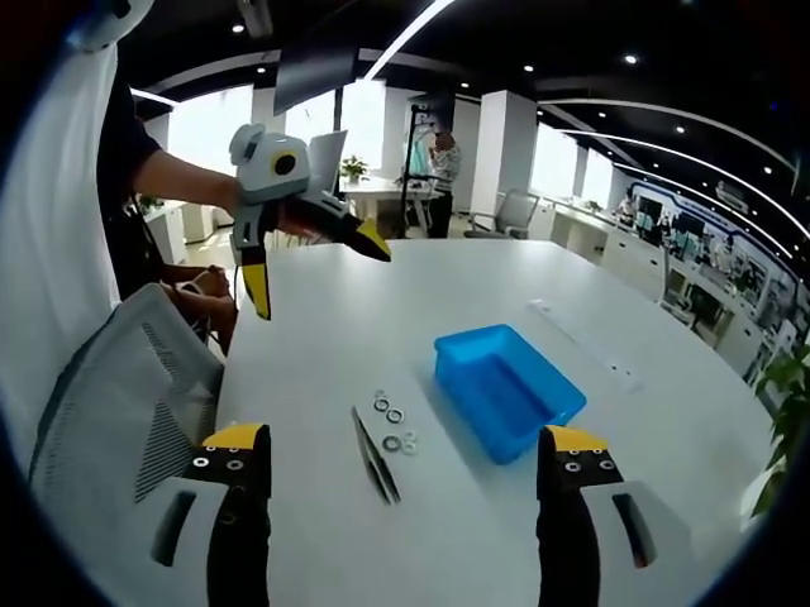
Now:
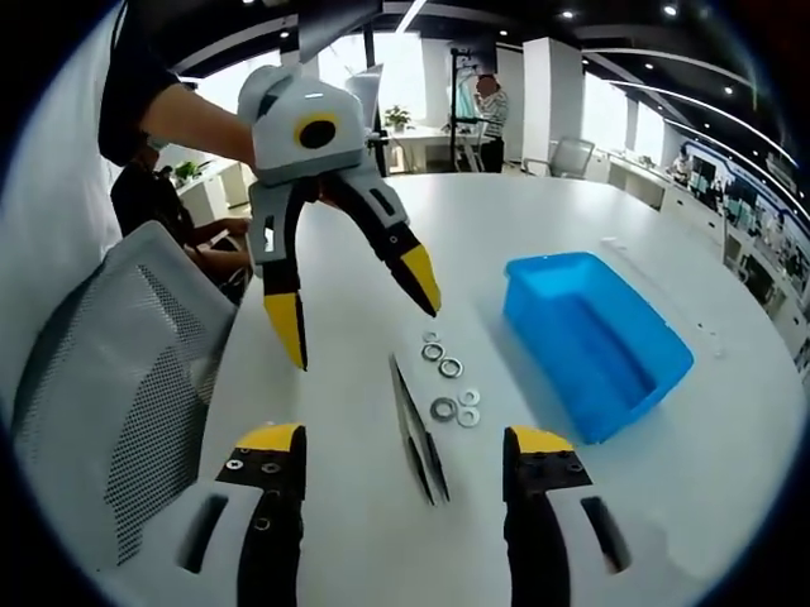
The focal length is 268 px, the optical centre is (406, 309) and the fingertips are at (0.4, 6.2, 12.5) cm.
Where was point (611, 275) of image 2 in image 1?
[521, 341]
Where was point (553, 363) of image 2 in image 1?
[471, 410]
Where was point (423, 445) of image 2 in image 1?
[380, 466]
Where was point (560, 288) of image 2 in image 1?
[479, 353]
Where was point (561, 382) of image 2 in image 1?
[477, 423]
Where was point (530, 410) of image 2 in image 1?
[454, 443]
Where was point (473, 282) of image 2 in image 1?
[413, 350]
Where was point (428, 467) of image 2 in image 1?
[384, 480]
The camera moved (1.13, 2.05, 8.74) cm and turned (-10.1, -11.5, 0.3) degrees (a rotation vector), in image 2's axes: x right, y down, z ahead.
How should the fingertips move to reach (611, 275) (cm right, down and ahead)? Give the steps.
Match in image 1: (521, 341)
Lens distortion: too large to triangulate
Depth by eye ≈ 21.1 cm
Right of the camera ≈ 20.8 cm
Down from the camera ≈ -3.5 cm
Offset = (right, down, depth) - fingertips = (20.8, -3.5, 21.1) - (0.4, 6.2, 12.5) = (20.4, -9.7, 8.6) cm
If I closed now, would that point be between the fingertips? no
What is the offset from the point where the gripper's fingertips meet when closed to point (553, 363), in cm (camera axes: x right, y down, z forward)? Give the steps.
Match in image 1: (471, 410)
Lens distortion: too large to triangulate
Depth by eye ≈ 18.0 cm
Right of the camera ≈ 11.2 cm
Down from the camera ≈ 4.1 cm
Offset = (right, down, depth) - fingertips = (11.2, 4.1, 18.0) - (0.4, 6.2, 12.5) = (10.8, -2.1, 5.5) cm
If I closed now, would that point be between the fingertips? no
